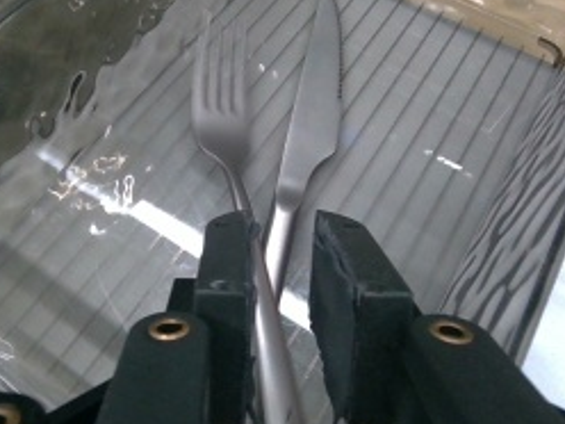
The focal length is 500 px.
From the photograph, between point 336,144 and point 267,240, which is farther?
point 336,144

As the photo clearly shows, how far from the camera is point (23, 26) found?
0.477 ft

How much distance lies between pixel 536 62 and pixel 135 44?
17.8 cm

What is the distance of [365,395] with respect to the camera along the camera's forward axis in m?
0.076

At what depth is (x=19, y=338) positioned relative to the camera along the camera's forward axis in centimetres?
16.4

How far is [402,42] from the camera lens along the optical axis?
0.235 meters

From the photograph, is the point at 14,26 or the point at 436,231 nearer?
the point at 14,26

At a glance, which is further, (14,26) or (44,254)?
(44,254)

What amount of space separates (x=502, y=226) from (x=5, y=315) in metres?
0.171

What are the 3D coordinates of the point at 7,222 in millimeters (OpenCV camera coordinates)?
(-103, 4, 177)

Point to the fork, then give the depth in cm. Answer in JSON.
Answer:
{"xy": [233, 135], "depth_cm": 20.4}

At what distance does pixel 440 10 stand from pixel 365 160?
9.5cm

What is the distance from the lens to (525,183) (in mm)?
168

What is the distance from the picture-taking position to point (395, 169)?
204mm

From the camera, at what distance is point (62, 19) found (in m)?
0.157

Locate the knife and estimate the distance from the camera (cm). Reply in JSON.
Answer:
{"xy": [308, 135], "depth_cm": 20.7}

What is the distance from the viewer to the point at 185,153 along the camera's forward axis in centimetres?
20.0

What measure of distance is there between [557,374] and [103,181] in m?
0.178

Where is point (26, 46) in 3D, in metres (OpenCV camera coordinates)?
(-0.081, -0.053, 0.150)
